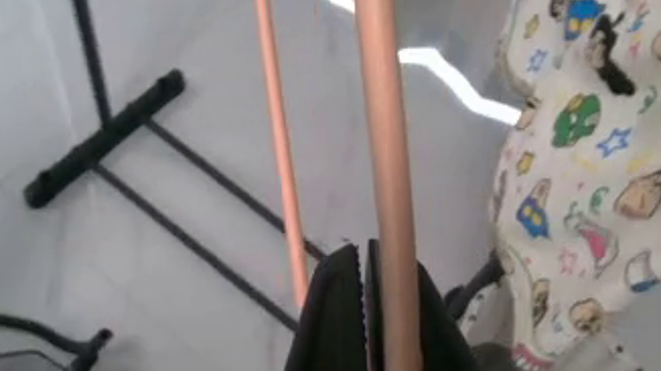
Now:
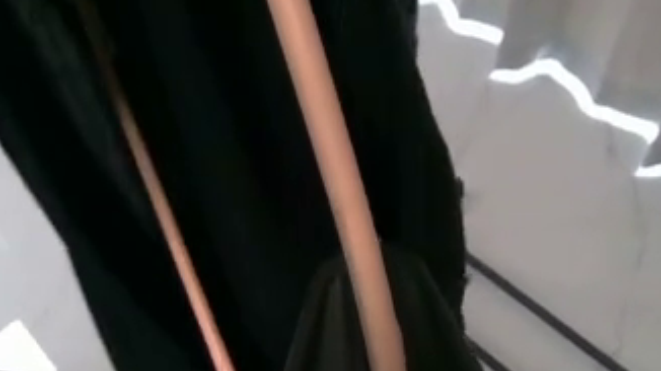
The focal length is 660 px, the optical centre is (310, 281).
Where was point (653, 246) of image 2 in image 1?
[373, 130]
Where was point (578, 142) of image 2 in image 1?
[312, 27]
